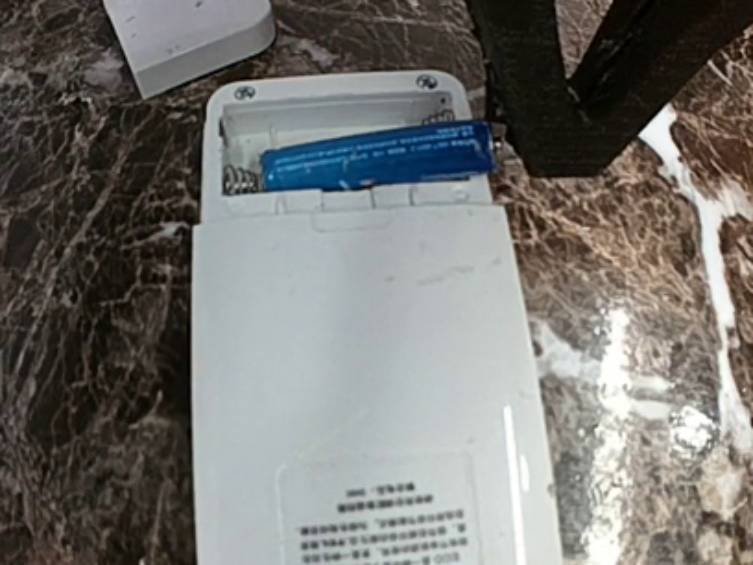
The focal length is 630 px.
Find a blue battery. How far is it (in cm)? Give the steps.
Pixel: (449, 150)
Edges: (262, 176), (491, 145)
Span in pixels = sqrt((491 - 262)^2 + (176 - 145)^2) = 231 px
Actual span: about 4.1 cm
Depth = focal length * actual span / span in pixels = 630 * 4.1 / 231 = 11.2 cm
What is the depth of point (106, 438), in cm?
11.0
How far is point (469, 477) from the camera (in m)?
0.090
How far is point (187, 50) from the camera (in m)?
0.127
